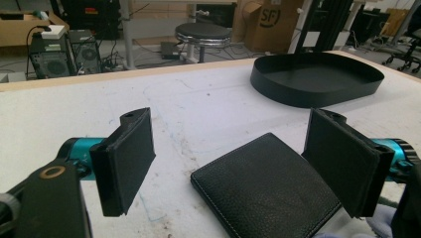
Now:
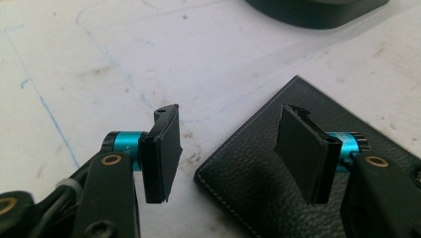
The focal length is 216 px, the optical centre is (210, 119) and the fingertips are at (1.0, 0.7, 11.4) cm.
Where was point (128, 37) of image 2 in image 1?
[170, 103]
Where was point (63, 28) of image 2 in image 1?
[135, 95]
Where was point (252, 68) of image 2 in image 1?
[246, 128]
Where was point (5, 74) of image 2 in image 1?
[103, 116]
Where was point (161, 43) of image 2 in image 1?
[189, 108]
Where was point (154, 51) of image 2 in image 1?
[184, 112]
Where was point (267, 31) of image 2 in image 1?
[264, 106]
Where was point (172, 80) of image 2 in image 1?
[191, 129]
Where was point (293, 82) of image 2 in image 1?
[266, 135]
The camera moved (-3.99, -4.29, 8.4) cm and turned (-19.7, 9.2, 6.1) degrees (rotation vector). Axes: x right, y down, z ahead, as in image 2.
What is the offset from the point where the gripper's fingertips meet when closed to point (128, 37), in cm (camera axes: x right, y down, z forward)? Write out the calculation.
Match in image 1: (170, 103)
Lens distortion: small, but the parallax is too slight for a reliable depth
Depth ≈ 19.0 cm
Right of the camera = (x − centre x) × depth / focal length = (128 − 210) × 19.0 / 216 = -7.2 cm
Down from the camera = (y − centre y) × depth / focal length = (37 − 119) × 19.0 / 216 = -7.2 cm
Offset = (right, down, depth) − fingertips = (-7.2, -7.2, 19.0) − (1.0, 0.7, 11.4) = (-8.2, -7.9, 7.6) cm
Would the fingertips close on that exact spot? no
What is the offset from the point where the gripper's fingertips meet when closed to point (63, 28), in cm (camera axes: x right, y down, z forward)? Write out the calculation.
Match in image 1: (135, 95)
Lens distortion: small, but the parallax is too slight for a reliable depth
Depth ≈ 18.4 cm
Right of the camera ≈ -12.7 cm
Down from the camera ≈ -7.8 cm
Offset = (right, down, depth) − fingertips = (-12.7, -7.8, 18.4) − (1.0, 0.7, 11.4) = (-13.7, -8.5, 7.0) cm
Would the fingertips close on that exact spot? no
